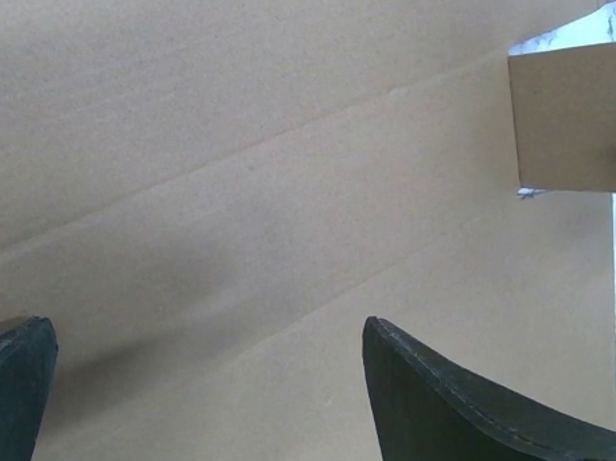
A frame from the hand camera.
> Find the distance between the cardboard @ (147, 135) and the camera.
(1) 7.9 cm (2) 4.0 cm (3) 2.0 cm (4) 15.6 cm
(4) 15.6 cm
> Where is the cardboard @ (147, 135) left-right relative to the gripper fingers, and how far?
Left by 1.6 cm
